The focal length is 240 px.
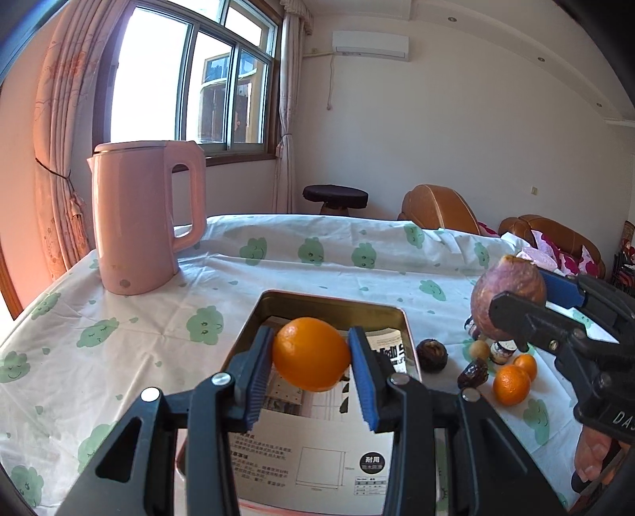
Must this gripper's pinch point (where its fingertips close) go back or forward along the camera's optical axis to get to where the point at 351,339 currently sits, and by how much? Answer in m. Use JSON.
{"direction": "back", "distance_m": 0.018}

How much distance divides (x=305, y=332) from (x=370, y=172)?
8.266 feet

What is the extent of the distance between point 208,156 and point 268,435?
5.191 ft

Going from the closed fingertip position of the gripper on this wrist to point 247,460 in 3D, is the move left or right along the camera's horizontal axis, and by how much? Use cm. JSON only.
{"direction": "left", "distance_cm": 4.5}

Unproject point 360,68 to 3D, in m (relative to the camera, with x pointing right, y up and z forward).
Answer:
(0.513, 2.103, 1.825)

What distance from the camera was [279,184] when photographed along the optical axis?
89.11 inches

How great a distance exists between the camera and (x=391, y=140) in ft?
6.929

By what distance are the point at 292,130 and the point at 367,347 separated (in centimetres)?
253.5

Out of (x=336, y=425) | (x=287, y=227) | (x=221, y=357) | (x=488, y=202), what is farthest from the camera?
(x=488, y=202)

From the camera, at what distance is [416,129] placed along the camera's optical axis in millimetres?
1981

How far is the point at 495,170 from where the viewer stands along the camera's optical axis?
187.8 cm

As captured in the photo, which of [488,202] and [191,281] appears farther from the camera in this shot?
[488,202]

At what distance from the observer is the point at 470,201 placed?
212.2cm

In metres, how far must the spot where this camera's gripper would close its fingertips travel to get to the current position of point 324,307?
0.121

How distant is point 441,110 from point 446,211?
4.944ft

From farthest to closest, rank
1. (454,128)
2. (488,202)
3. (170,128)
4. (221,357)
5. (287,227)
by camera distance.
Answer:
(488,202), (454,128), (170,128), (287,227), (221,357)

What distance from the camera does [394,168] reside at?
2.228 meters

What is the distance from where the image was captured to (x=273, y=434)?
153 mm

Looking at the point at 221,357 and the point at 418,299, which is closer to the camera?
the point at 221,357

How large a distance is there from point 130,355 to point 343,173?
8.242 ft

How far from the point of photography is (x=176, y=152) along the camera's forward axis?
267 millimetres

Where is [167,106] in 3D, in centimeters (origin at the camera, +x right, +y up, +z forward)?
(-80.3, 92.3, 94.5)

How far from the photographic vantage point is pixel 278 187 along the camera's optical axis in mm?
2277

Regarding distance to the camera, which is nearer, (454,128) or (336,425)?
(336,425)

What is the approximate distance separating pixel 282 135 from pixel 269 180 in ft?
1.551

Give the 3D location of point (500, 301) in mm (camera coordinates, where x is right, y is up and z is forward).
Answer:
(90, -14, 89)

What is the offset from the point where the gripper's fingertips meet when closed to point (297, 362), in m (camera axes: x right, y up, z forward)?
(-0.005, -0.005, -0.030)
